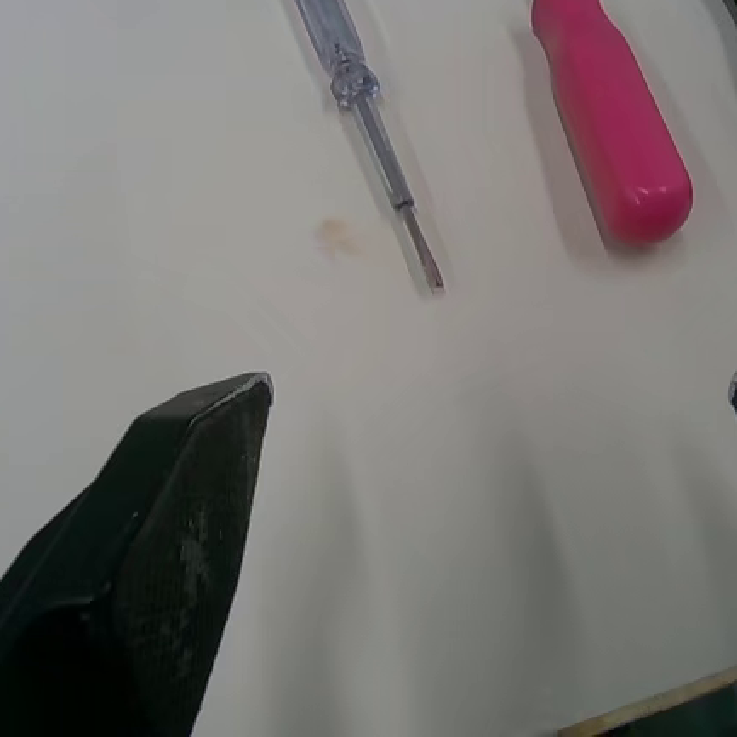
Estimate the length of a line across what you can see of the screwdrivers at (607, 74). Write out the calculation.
Real size: about 2.3 cm
Edges: (553, 95), (638, 63)
Apparent size = sqrt((638 - 553)^2 + (95 - 63)^2) = 91 px
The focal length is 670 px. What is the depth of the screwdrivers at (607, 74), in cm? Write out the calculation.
Distance from the camera = focal length * real size / apparent size = 670 * 2.3 / 91 = 16.9 cm
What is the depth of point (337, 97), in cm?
18.9
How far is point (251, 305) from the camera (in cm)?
16.5
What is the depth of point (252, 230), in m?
0.174
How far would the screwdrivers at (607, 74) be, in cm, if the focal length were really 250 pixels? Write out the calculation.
Distance from the camera = focal length * real size / apparent size = 250 * 2.3 / 91 = 6.3 cm
